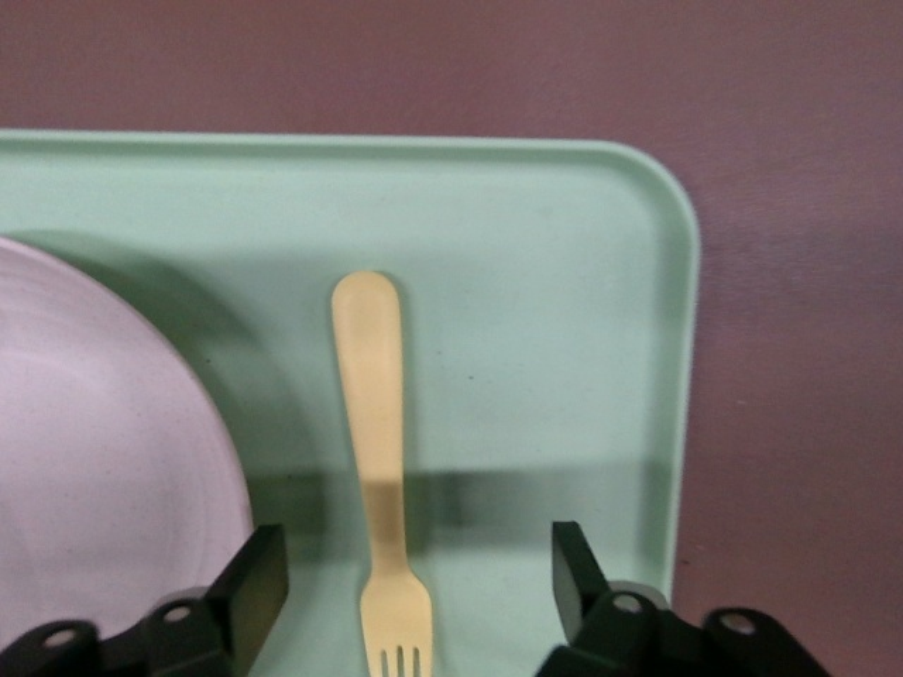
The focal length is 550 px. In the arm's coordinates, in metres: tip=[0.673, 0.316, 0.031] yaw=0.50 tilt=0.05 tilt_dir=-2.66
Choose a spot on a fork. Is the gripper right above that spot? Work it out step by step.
Fork: pixel (380, 467)
Where the gripper would land: (427, 498)
Offset right in the picture ≈ -0.017 m
Offset up in the picture ≈ 0.014 m
Picture right, in the arm's axes = (cos(yaw), sin(yaw)) = (cos(0.50), sin(0.50)) = (0.878, 0.479)
Picture up, in the arm's axes = (-sin(yaw), cos(yaw)) = (-0.479, 0.878)
Move = offset right · picture right + offset up · picture up = -0.017 · (0.878, 0.479) + 0.014 · (-0.479, 0.878) = (-0.022, 0.004) m
New position = tip + move = (0.673, 0.316) + (-0.022, 0.004) = (0.651, 0.320) m
Length of the move = √((-0.022)² + 0.004²) = 0.022 m
Lined up (within 0.02 m)? 0.022 ≥ 0.02, so no
